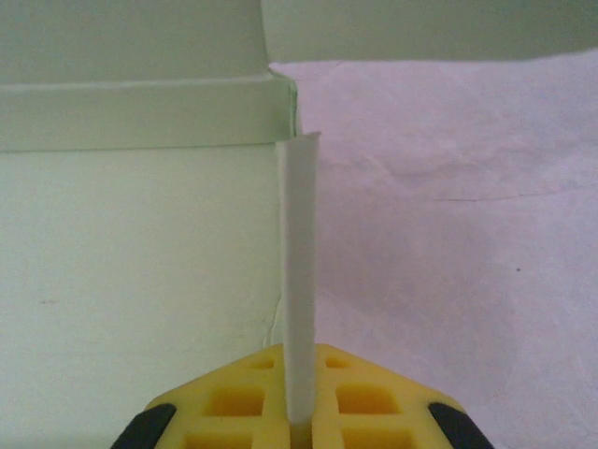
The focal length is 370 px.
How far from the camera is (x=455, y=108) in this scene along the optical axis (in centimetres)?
14.2

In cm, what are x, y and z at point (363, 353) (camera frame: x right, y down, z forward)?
(3.0, 5.5, 15.9)

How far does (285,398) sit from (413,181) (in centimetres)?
10.9

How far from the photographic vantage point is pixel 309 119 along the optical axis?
0.16m

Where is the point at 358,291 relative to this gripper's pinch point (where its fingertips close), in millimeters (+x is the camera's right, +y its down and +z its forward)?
(26, -7, 66)

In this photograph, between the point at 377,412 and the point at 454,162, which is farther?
the point at 454,162

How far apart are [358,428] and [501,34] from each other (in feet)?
0.48

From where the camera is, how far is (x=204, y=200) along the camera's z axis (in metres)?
0.13

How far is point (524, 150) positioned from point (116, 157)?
15.3 cm

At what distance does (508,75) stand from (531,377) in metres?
0.11

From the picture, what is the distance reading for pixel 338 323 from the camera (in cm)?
16.2

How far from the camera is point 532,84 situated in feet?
0.43

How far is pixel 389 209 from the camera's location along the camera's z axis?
15.3 centimetres

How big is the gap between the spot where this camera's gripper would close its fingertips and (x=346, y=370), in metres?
0.02

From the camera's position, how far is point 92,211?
13.6cm

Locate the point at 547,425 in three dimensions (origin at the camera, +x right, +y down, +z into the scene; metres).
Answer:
(0.093, 0.073, 0.134)

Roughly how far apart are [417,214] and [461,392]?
7.2 cm

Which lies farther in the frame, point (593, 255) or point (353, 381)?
point (593, 255)

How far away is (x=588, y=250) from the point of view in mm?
128

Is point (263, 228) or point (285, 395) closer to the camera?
point (285, 395)

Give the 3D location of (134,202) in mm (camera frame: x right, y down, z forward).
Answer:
(-59, -9, 136)

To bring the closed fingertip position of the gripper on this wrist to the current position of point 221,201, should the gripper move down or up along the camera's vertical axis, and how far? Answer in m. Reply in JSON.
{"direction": "up", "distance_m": 0.044}

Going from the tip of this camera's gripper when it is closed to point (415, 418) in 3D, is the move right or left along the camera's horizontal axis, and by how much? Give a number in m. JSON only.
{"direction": "right", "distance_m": 0.018}

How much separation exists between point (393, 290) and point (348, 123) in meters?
0.07

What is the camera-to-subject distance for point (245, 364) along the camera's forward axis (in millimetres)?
79
